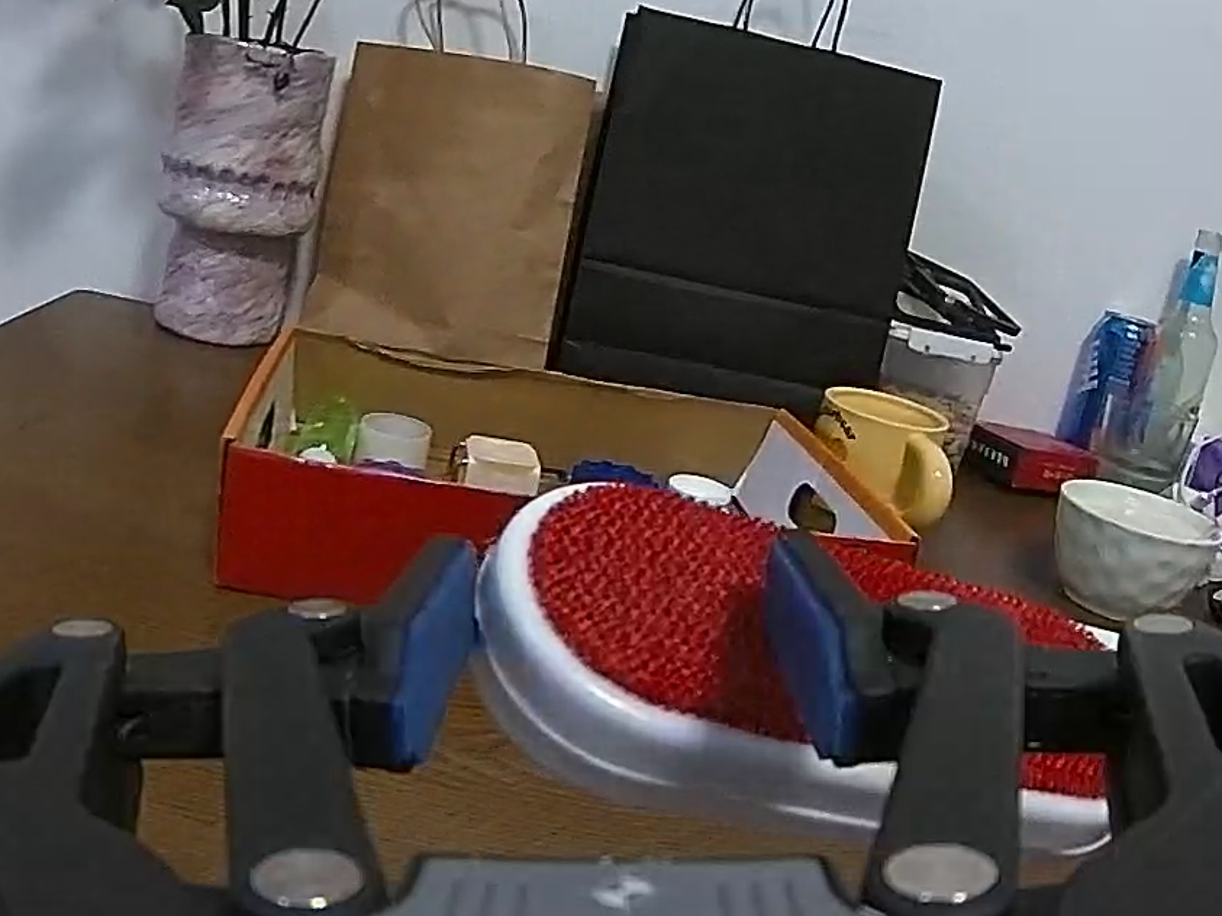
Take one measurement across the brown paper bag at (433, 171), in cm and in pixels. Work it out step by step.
Actual size ≈ 20.9 cm
Edge pixels: (334, 152), (576, 199)
Size in the image = sqrt((576 - 334)^2 + (199 - 152)^2) = 247 px
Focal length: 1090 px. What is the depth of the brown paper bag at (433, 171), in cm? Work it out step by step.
Distance from the camera = focal length * actual size / size in the image = 1090 * 20.9 / 247 = 92.2 cm
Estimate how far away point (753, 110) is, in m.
0.830
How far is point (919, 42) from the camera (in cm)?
93.4
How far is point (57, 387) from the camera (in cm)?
64.3
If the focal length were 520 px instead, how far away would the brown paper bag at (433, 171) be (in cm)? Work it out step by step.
Distance from the camera = focal length * actual size / size in the image = 520 * 20.9 / 247 = 44.0 cm
